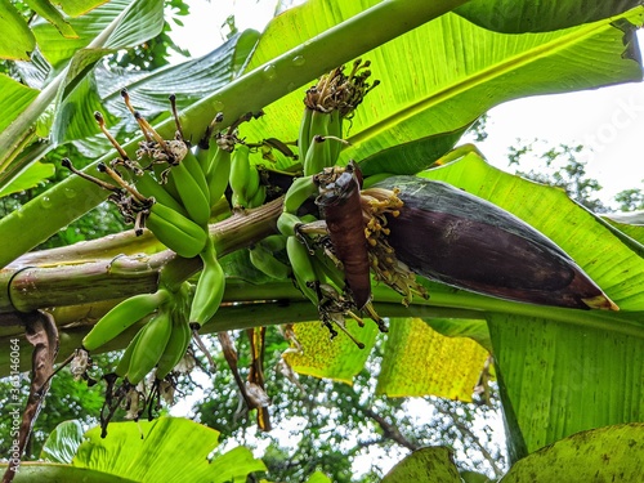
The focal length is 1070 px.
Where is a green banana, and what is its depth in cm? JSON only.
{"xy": [208, 287], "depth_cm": 97.8}
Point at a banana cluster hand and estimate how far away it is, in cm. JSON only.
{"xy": [159, 340], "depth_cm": 99.2}
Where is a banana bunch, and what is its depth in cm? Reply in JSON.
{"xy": [330, 115], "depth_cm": 103.8}
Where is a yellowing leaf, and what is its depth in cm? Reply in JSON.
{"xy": [428, 362], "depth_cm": 156.6}
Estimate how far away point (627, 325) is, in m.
1.16
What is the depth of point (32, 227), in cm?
102.2
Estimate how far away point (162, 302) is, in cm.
100.7
